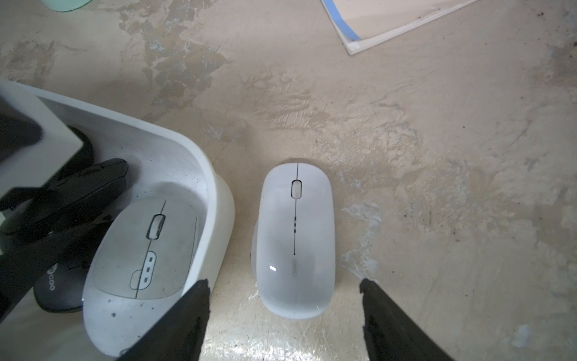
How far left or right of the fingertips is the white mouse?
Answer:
Right 0.8 cm
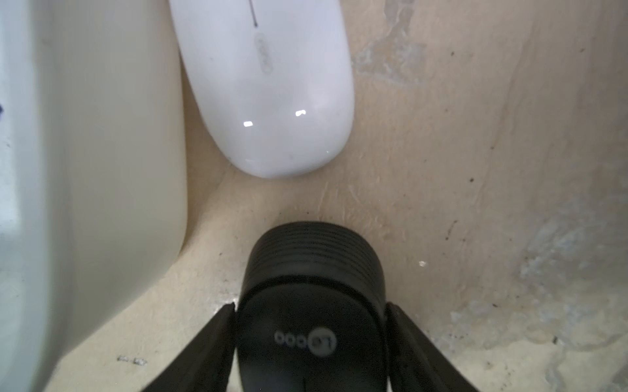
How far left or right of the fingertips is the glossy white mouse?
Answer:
Left 1.3 cm
